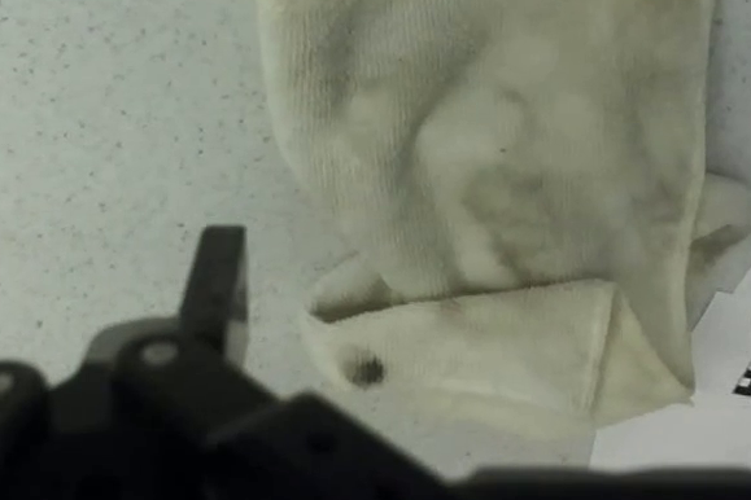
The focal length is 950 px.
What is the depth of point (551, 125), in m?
0.323
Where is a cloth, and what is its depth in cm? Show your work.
Location: (485, 38)
Edges: (293, 172), (703, 109)
Apparent span = √((703 − 293)² + (172 − 109)²) = 415 px
Physical span ≈ 14.2 cm
Distance = focal length × physical span ÷ apparent span = 950 × 14.2 ÷ 415 = 32.5 cm
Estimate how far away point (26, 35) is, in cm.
31.9
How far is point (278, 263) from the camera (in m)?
0.367
